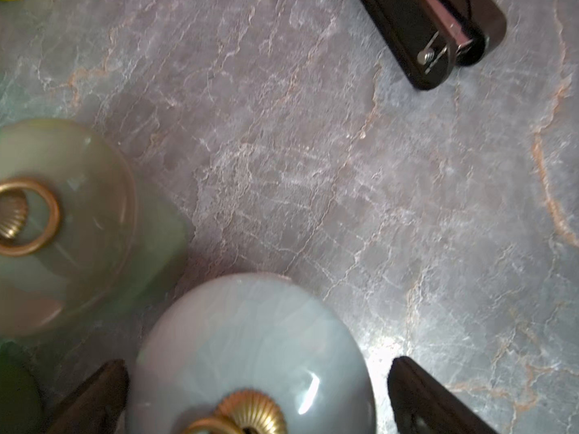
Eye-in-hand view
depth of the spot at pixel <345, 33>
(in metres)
Approximately 0.223 m.

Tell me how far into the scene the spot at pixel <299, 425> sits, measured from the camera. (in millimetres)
It's 76 mm away.

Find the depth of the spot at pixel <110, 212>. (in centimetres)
9.2 cm or so.

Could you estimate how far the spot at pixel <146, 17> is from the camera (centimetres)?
Depth: 21.2 cm.

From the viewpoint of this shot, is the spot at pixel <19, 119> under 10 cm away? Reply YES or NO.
NO

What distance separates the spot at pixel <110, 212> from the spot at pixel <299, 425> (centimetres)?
8.9 cm or so.

